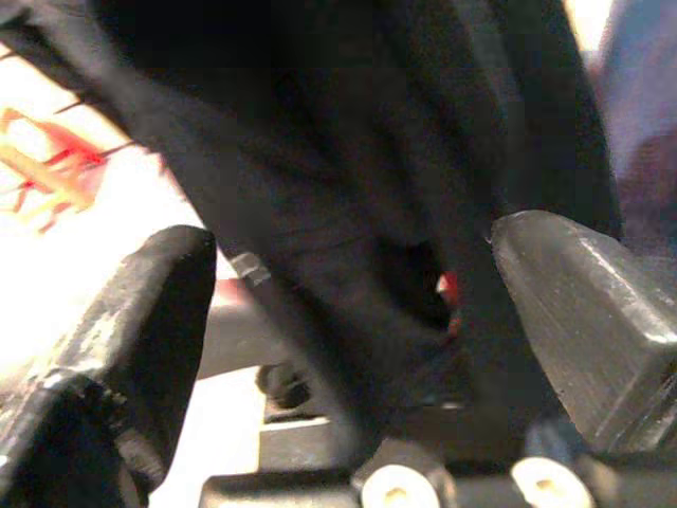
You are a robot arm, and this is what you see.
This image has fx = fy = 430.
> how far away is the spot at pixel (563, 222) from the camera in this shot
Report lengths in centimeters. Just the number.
7.9
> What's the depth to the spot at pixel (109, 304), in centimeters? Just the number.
6.2
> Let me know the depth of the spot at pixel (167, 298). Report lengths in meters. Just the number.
0.068
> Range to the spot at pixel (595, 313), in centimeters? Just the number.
6.6
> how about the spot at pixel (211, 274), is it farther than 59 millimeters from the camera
yes
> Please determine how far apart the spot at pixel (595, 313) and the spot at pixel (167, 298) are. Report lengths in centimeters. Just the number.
6.7
